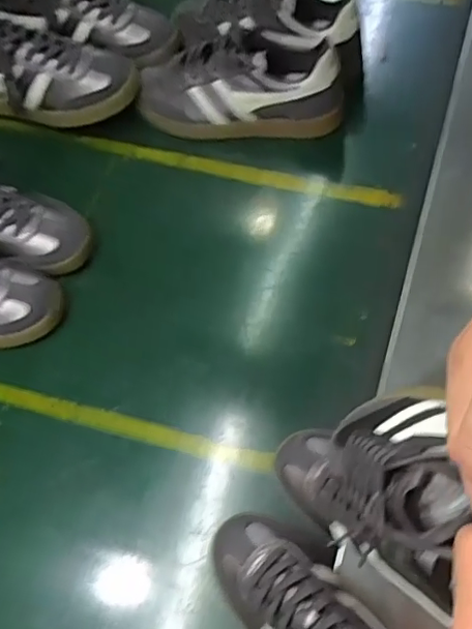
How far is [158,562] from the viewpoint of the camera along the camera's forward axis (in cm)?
58.1

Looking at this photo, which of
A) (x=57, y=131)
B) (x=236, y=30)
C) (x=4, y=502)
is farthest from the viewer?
(x=57, y=131)

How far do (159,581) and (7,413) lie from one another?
25.7cm

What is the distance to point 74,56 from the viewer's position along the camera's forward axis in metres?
0.821

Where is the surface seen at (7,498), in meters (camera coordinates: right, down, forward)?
(-0.240, 0.200, 0.637)

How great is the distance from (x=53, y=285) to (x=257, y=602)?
445 mm

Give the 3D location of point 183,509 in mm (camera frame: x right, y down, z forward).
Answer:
(-54, 206, 596)

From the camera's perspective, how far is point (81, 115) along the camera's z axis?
869 millimetres

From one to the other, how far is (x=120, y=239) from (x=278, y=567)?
18.51 inches

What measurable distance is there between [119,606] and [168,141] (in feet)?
1.946

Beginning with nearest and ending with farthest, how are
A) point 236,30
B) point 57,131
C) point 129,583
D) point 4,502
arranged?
point 129,583
point 4,502
point 236,30
point 57,131

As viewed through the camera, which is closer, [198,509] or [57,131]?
[198,509]

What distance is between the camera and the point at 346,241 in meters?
0.698

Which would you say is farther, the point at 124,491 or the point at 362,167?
the point at 362,167

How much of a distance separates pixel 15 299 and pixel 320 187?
38.4cm

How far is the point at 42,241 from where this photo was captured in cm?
74.4

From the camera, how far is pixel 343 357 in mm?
641

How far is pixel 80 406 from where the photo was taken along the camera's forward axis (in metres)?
0.675

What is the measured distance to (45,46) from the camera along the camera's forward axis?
2.770ft

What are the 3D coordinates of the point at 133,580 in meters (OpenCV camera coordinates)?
(-0.106, 0.275, 0.578)

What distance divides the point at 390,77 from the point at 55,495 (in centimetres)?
75.3

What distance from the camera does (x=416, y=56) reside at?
3.085 ft

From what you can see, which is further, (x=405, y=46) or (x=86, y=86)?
(x=405, y=46)
